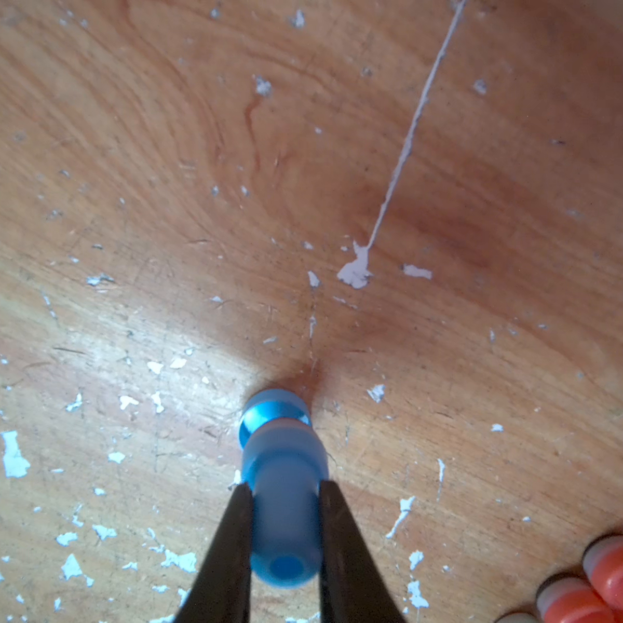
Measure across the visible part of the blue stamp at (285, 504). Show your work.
Actual size ≈ 5.5 cm
Edges: (279, 389), (291, 588)
Apparent size = √((291 − 279)² + (588 − 389)²) = 199 px
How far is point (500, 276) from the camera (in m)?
0.12
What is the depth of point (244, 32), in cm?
9.6
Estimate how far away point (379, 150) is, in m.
0.10
